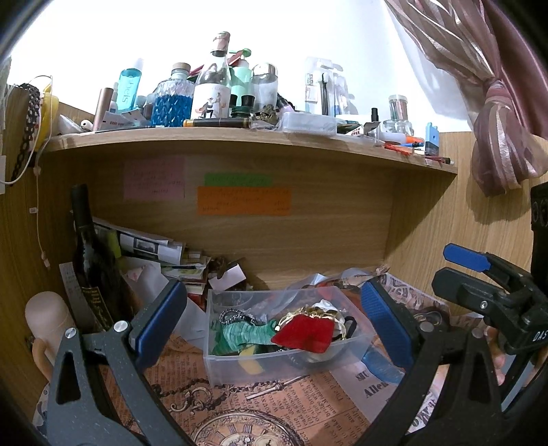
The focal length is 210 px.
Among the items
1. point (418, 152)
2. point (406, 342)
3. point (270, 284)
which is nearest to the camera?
point (406, 342)

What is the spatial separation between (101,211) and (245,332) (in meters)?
0.407

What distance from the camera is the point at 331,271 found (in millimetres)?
545

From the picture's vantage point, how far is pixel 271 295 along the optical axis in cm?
37.8

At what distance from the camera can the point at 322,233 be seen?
1.677 feet

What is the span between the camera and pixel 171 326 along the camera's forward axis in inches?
3.19

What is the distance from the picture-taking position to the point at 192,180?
1.347 feet

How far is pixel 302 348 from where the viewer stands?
233 millimetres

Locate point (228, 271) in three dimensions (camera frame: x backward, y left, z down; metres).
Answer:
(-0.403, 0.090, 0.097)

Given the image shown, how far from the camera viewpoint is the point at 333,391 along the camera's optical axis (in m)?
0.221

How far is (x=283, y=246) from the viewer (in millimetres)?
494

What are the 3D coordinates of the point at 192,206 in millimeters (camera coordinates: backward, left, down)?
(-423, 172, -33)

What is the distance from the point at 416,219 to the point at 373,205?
0.129 meters

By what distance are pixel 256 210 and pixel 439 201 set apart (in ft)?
1.413

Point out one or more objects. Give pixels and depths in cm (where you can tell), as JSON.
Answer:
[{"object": "beaded chain", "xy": [231, 314]}, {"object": "shelf", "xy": [240, 137], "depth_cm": 21.5}, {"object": "pale figurine", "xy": [48, 319]}, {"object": "printed newspaper-style cover", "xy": [274, 405]}, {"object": "green cloth", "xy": [243, 335], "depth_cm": 27.4}, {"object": "pink curtain", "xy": [497, 103]}]

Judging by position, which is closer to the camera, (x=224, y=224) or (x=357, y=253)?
(x=224, y=224)

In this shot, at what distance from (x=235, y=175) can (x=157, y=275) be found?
25.3cm

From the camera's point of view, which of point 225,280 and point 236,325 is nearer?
point 236,325
